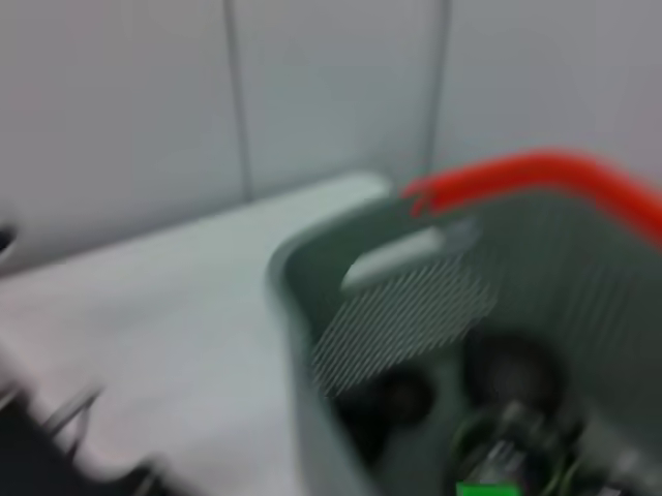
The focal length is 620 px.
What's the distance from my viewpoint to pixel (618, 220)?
Pixel (618, 220) sits about 44.1 cm away.

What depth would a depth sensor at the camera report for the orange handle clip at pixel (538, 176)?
I'd say 45.6 cm.

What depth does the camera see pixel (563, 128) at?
The camera is 57.2 cm from pixel (563, 128).

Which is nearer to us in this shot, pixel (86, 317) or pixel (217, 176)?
pixel (86, 317)

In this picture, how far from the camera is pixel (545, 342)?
50.4 cm, roughly.

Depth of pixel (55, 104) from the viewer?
Pixel (55, 104) sits about 58.6 cm away.

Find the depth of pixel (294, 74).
It's about 67.1 cm away.

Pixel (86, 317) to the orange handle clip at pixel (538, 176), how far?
Roughly 42.6 cm.

